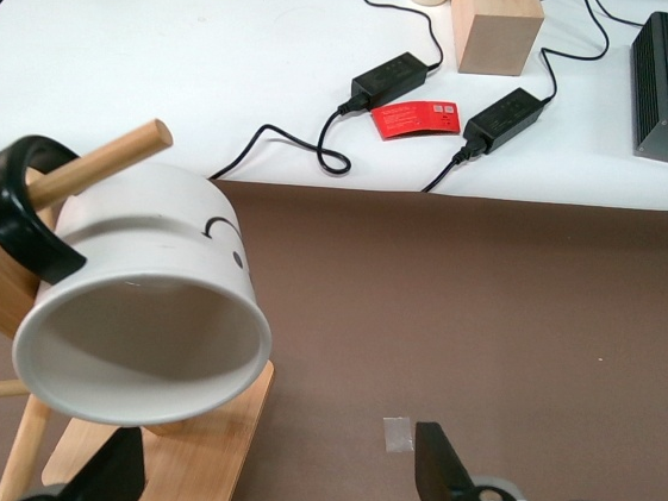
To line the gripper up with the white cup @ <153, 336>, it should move 70 millimetres to the left and 18 millimetres up.
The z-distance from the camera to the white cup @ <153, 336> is 233 millimetres.
